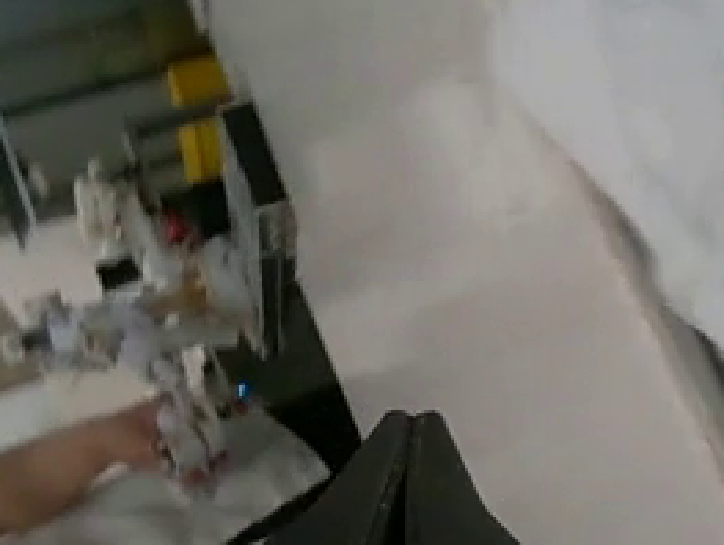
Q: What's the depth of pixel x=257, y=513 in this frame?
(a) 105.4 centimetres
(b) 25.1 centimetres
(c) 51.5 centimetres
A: a
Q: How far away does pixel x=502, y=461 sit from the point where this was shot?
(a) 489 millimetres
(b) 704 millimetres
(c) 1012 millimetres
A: a
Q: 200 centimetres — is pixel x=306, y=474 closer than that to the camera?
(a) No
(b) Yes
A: b
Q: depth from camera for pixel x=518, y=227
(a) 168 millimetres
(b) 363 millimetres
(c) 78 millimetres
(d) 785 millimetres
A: b
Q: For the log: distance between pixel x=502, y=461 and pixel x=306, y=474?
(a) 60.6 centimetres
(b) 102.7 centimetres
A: a
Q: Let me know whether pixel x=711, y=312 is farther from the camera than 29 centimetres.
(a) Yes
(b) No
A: b
